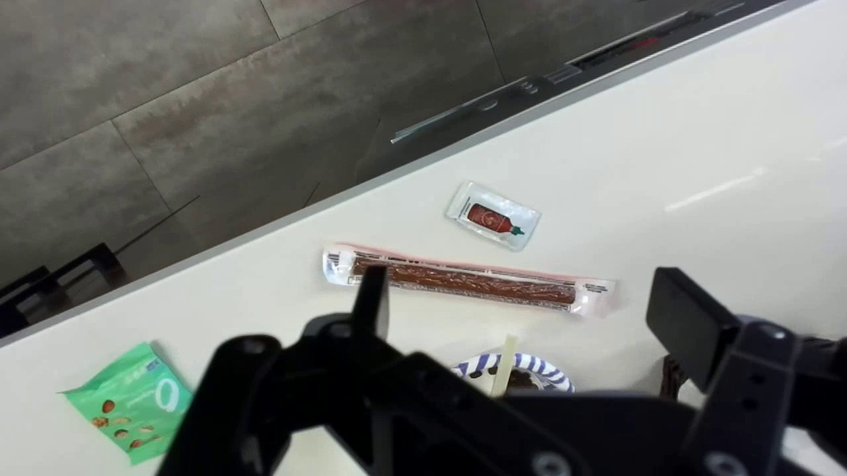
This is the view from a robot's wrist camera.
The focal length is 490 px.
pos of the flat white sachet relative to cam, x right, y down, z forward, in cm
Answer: (5.7, -2.1, 40.5)
